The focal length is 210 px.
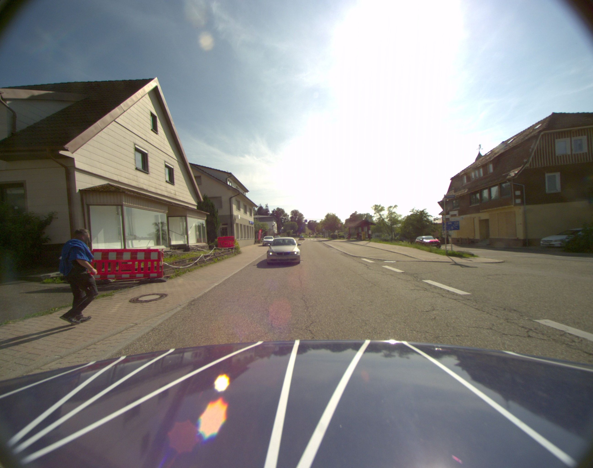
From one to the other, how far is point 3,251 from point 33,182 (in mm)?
2516

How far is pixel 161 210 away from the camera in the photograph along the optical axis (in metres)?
10.9

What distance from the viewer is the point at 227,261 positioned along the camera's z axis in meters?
13.6

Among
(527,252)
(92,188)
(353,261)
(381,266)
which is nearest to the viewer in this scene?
(92,188)

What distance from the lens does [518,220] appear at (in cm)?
2002

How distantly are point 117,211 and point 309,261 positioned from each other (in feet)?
33.4

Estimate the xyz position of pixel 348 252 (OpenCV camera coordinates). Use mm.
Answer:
(4357, 1425, 18033)

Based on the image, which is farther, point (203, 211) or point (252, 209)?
point (252, 209)

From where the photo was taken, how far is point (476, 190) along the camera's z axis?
81.3 feet

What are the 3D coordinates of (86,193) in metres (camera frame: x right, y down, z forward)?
(-7.96, -1.61, 7.84)

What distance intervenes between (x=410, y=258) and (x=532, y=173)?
59.5 ft

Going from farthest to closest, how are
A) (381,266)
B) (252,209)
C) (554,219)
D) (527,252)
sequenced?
1. (252,209)
2. (554,219)
3. (527,252)
4. (381,266)

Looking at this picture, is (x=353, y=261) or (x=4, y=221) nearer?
(x=4, y=221)

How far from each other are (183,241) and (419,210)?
46.7 m

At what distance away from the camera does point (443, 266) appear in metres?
10.0

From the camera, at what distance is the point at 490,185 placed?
22.3 metres

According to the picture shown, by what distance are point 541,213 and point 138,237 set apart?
105 ft

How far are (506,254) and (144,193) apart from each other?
25.3m

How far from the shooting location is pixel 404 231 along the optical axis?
55.7 m

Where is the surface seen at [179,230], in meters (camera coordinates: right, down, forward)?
(-8.15, -0.40, 14.36)

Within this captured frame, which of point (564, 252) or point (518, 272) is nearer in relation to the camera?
point (518, 272)

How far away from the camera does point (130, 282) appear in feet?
22.5

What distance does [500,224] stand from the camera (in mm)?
22482
